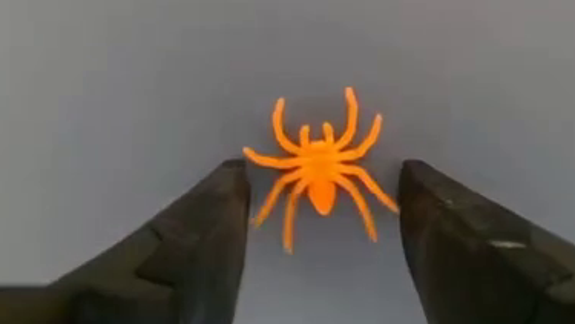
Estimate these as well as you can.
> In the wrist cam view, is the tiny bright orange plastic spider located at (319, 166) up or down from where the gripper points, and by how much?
About 0.8 centimeters up.
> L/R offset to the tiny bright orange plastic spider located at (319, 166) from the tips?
0.2 centimeters left to line up with the tiny bright orange plastic spider located at (319, 166).
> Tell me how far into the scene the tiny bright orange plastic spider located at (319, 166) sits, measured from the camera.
That's 10.0 centimeters.
